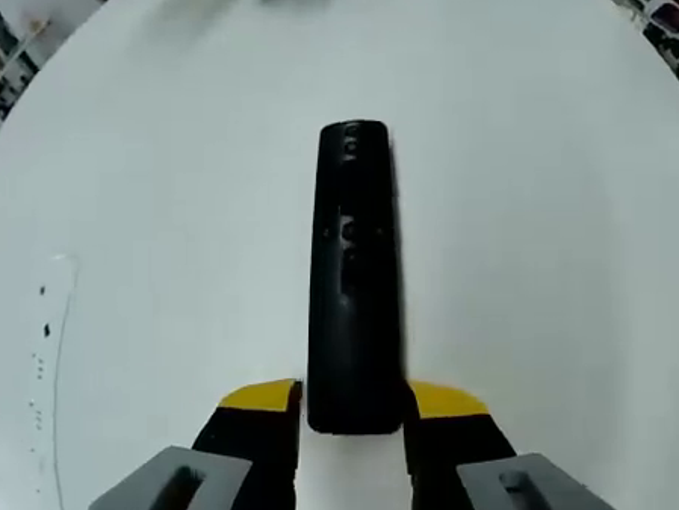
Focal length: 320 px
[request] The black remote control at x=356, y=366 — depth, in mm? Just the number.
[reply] 115
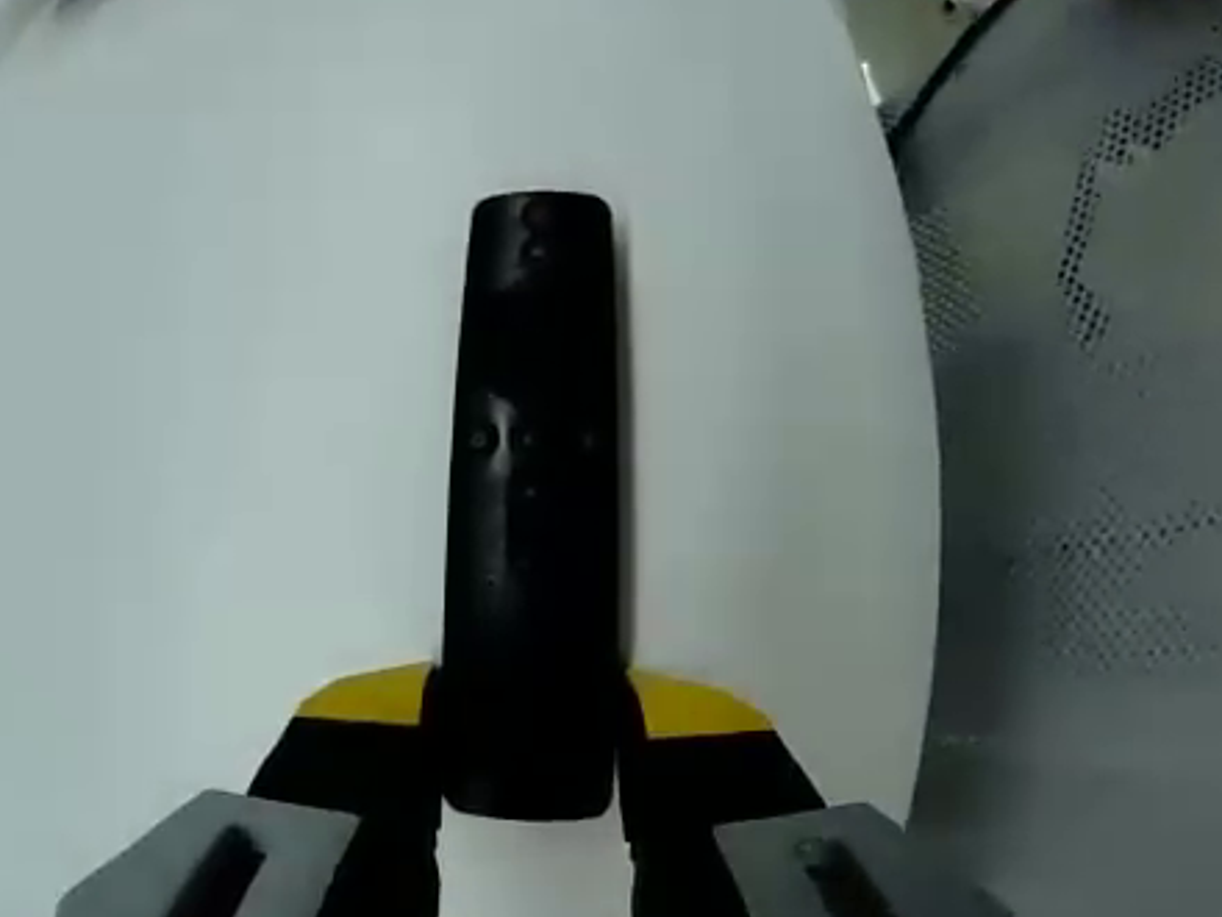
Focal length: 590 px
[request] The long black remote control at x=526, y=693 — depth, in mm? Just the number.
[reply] 99
